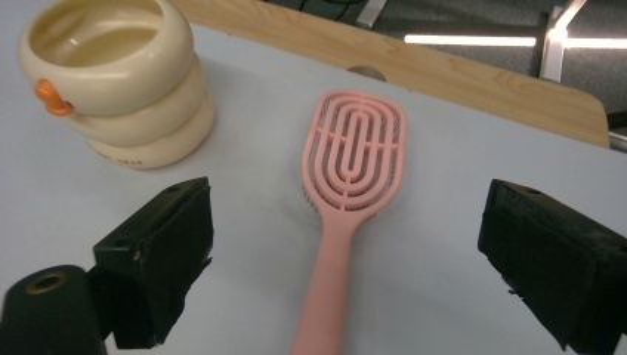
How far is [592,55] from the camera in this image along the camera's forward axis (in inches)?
51.29

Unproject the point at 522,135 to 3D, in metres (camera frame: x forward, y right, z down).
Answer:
(0.293, 0.193, -0.038)

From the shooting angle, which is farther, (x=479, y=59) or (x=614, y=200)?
(x=479, y=59)

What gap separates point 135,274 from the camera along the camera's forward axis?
61 millimetres

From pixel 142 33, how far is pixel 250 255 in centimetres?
18.1

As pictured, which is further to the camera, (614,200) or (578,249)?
(614,200)

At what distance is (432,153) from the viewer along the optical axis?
28.0 centimetres

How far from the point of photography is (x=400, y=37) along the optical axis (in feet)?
4.367

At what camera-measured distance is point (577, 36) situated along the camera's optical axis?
1.357 meters

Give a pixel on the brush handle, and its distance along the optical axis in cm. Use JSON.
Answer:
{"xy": [326, 295], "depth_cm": 19.0}

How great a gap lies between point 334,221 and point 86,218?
18.6 centimetres

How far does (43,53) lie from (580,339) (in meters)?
0.279

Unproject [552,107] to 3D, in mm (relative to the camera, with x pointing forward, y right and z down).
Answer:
(338, 254, -74)

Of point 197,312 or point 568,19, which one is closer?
point 197,312

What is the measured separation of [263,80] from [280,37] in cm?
9.5

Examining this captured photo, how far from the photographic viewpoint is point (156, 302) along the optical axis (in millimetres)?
65

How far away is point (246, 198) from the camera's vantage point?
0.251 meters

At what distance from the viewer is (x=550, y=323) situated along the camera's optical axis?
2.75 inches

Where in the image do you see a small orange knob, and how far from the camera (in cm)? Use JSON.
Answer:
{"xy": [49, 95], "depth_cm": 18.0}
